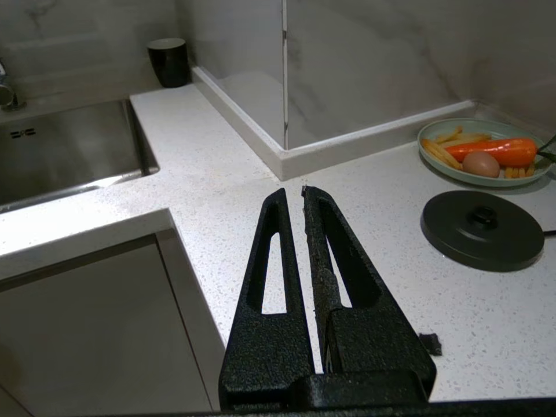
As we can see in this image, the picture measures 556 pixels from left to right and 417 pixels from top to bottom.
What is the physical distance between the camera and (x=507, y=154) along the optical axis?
21.42 inches

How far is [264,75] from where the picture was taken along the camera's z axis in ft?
1.798

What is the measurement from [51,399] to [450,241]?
729mm

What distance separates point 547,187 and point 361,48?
0.336m

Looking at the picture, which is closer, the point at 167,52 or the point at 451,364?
the point at 451,364

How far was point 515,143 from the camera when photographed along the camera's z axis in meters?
0.544

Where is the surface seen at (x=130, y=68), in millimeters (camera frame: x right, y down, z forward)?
(-373, -353, 928)

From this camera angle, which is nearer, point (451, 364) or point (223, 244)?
point (451, 364)

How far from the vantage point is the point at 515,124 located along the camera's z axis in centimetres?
63.5

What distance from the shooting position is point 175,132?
0.711 metres

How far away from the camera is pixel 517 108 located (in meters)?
0.634

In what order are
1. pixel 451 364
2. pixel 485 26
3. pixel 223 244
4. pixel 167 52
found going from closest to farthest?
pixel 451 364 < pixel 223 244 < pixel 485 26 < pixel 167 52

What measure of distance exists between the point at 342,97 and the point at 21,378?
2.272ft

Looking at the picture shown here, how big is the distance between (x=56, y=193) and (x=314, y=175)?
2.265 ft

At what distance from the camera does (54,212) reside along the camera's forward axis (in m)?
0.527

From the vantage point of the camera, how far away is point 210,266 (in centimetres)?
43.9

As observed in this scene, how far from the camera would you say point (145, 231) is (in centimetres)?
53.6

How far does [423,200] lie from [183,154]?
0.394 meters

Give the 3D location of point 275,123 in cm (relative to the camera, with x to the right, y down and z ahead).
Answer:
(-0.5, -12.8, 56.1)

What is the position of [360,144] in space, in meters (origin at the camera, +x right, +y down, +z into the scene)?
(0.131, -0.103, 0.603)

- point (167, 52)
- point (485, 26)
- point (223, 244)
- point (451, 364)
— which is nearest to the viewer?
point (451, 364)

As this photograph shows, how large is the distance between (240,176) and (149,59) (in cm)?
55.4

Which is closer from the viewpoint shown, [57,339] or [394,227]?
[394,227]
